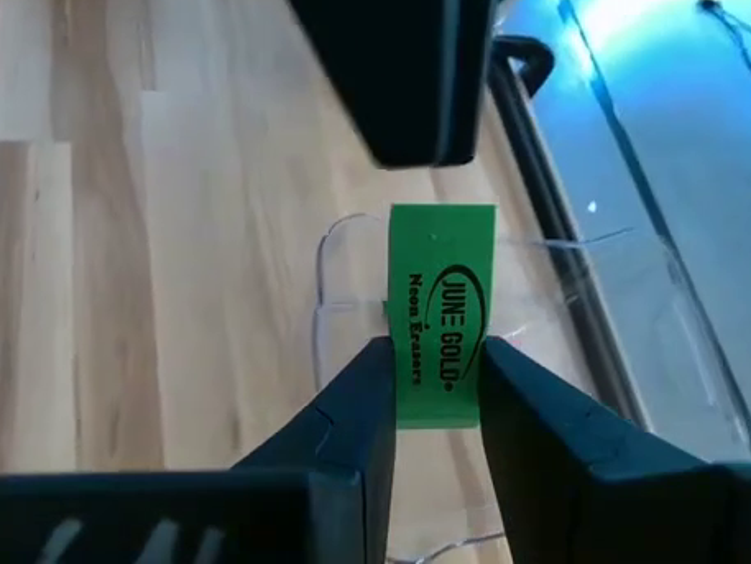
> Any idea how wide the green eraser seen at (441, 234) is?
1.8cm.
